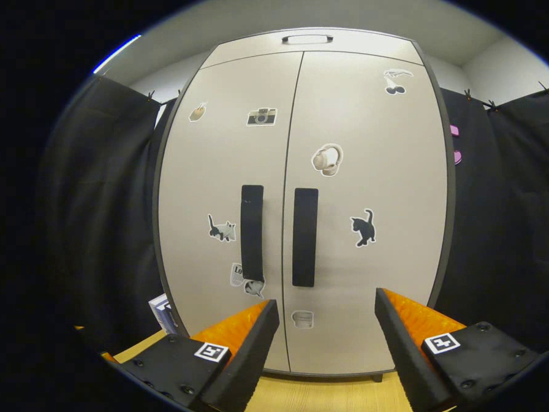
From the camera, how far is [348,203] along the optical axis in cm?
25.5

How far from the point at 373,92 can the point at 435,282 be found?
377 millimetres

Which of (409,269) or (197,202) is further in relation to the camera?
(197,202)

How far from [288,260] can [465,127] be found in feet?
3.275

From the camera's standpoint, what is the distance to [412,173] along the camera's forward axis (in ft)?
0.747

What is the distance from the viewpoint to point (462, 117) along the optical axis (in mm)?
503

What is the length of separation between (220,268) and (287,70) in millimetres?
412

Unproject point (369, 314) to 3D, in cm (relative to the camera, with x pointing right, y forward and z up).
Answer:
(14.8, 25.1, -20.6)

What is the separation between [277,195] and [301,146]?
8.7 centimetres

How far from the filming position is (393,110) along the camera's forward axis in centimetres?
23.2

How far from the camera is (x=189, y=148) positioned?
324mm

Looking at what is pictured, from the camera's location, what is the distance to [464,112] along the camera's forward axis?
0.495 metres

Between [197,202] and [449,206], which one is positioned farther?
[197,202]

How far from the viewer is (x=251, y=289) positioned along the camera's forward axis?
0.301 metres

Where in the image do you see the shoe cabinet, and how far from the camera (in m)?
(301, 205), 0.239 m

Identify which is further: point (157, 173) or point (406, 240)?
point (157, 173)

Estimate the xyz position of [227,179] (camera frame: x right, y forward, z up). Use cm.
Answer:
(-7.5, 30.2, 4.6)

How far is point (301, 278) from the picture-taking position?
244mm
